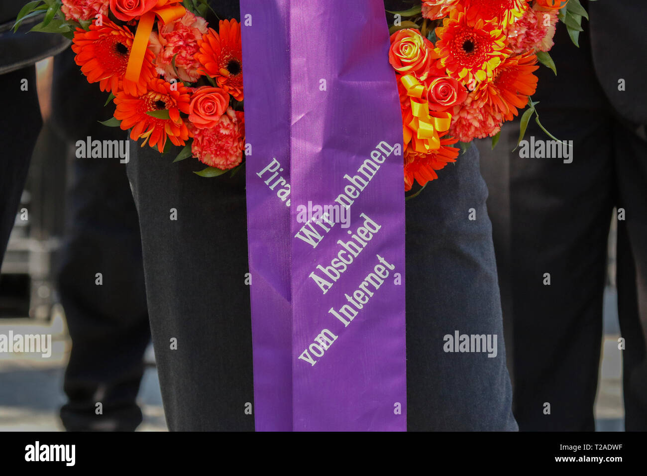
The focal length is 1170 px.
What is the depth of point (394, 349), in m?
1.343
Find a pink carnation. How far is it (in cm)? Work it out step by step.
Pixel: (178, 46)
Endpoints: (169, 80), (188, 11)
Size in the image = sqrt((188 - 169)^2 + (80 - 11)^2) = 72 px
True size ≈ 8.1 cm
Depth = focal length * true size / size in the image = 1170 * 8.1 / 72 = 131.6 cm
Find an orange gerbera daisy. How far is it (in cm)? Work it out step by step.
Pixel: (109, 58)
Endpoints: (76, 28), (146, 88)
Size in the image = sqrt((146 - 76)^2 + (88 - 28)^2) = 92 px
True size ≈ 10.4 cm
Depth = focal length * true size / size in the image = 1170 * 10.4 / 92 = 132.3 cm
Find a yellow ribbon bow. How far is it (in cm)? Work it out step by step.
Pixel: (422, 118)
Endpoints: (411, 74), (431, 150)
Size in the image = sqrt((431 - 411)^2 + (150 - 74)^2) = 79 px
True size ≈ 8.8 cm
Depth = focal length * true size / size in the image = 1170 * 8.8 / 79 = 130.3 cm
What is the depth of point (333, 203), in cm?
131.6
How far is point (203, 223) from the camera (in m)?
1.448
